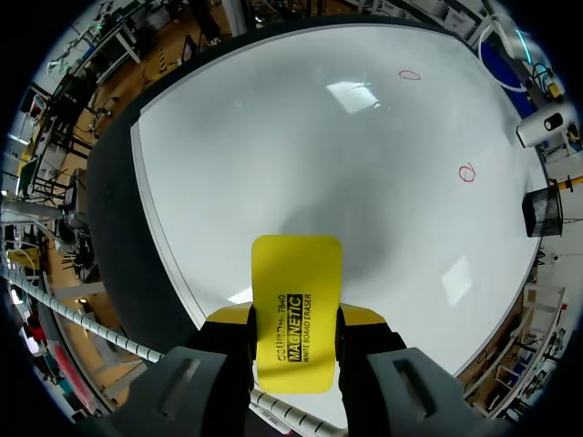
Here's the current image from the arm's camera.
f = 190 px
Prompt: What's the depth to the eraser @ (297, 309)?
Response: 8.8cm

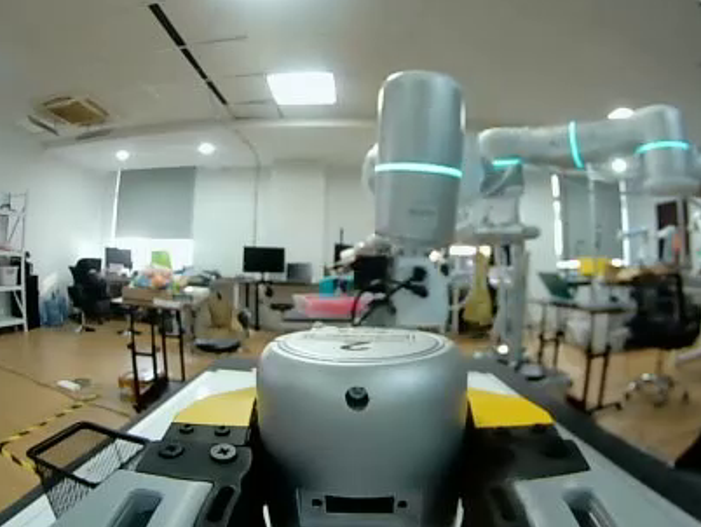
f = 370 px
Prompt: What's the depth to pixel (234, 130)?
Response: 400.6cm

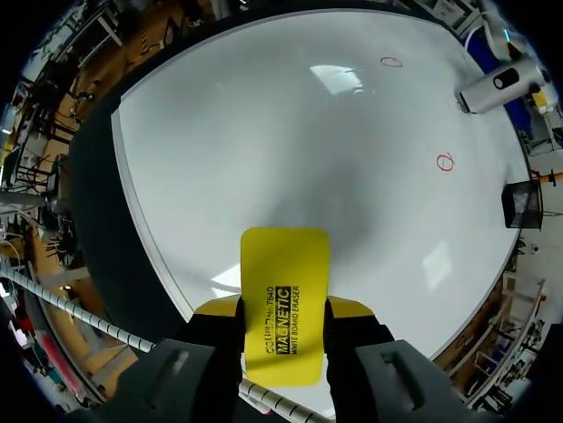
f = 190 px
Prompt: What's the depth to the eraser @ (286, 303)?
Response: 9.1cm

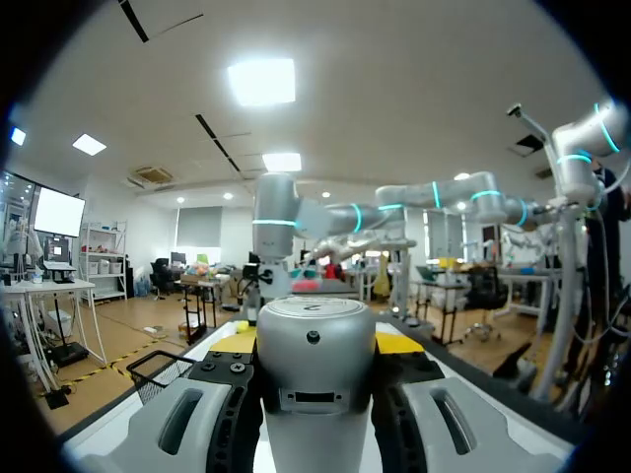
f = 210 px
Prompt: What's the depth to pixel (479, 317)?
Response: 252.6cm

